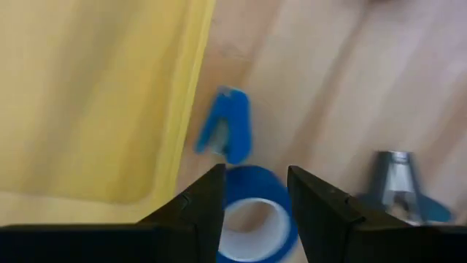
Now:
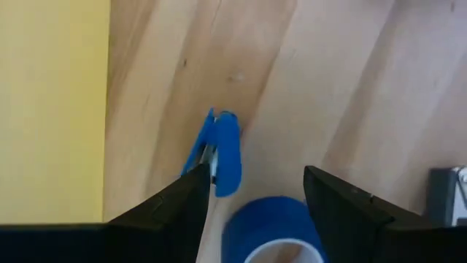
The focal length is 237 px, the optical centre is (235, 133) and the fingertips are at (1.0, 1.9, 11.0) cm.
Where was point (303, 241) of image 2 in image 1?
[273, 202]
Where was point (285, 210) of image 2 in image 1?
[259, 177]
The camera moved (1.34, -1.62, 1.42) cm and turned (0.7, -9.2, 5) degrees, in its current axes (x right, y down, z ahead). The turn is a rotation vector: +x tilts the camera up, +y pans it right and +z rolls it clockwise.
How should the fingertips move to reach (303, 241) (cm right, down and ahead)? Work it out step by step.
Match in image 1: (273, 202)
Lens distortion: small
Corrected for the turn = (273, 202) rotated by (-0.7, 9.2, -5) degrees = (320, 203)
Disparity in y = 203 - 241 = -38 px
Pixels from centre = 203 - 133 = 70 px
Depth = (focal length × move down - pixels from centre × move ahead) / disparity = (237 × (-1.62) - 70 × 1.42) / (-38) = (-383.94 - 99.4) / (-38) = -483.34 / (-38) = 12.7 cm
Right of the camera = (x - centre x) × depth / focal length = (303 - 235) × 12.7 / 237 = 3.6 cm
Down from the camera = (y - centre y) × depth / focal length = (241 - 133) × 12.7 / 237 = 5.8 cm
From the fingertips = (right, down, depth) - fingertips = (3.6, 5.8, 12.7) - (1.0, 1.9, 11.0) = (2.6, 3.9, 1.7) cm
Between the fingers? no
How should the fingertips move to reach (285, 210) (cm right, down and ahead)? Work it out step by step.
Match in image 1: (259, 177)
Lens distortion: small
Corrected for the turn = (259, 177) rotated by (-0.7, 9.2, -5) degrees = (303, 177)
Disparity in y = 177 - 210 = -33 px
Pixels from centre = 177 - 133 = 44 px
Depth = (focal length × move down - pixels from centre × move ahead) / disparity = (237 × (-1.62) - 44 × 1.42) / (-33) = (-383.94 - 62.48) / (-33) = -446.42 / (-33) = 13.5 cm
Right of the camera = (x - centre x) × depth / focal length = (285 - 235) × 13.5 / 237 = 2.8 cm
Down from the camera = (y - centre y) × depth / focal length = (210 - 133) × 13.5 / 237 = 4.4 cm
From the fingertips = (right, down, depth) - fingertips = (2.8, 4.4, 13.5) - (1.0, 1.9, 11.0) = (1.8, 2.5, 2.5) cm
Between the fingers? no
